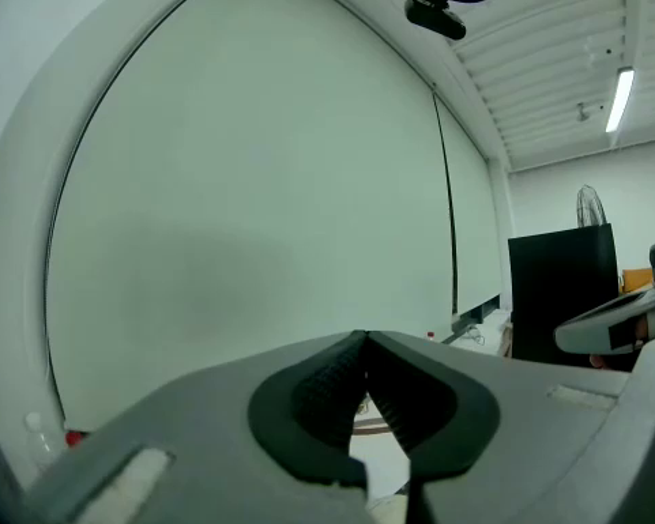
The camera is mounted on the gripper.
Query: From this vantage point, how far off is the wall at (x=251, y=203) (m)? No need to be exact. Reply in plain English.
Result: The photo places the wall at (x=251, y=203) at a depth of 0.51 m.
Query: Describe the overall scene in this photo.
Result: A gripper with dark, ridged jaws fills the bottom of the view, facing large pale panels that look like window blinds. To the right there is a black boxy or panel-like object, a wire fan-like shape above it, and part of a hand near a grey device. The room has white walls and a ribbed white ceiling with a lit tube light.
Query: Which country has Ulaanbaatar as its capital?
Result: Mongolia
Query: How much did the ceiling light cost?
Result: The photo doesn't show what the light cost, so I can't tell.
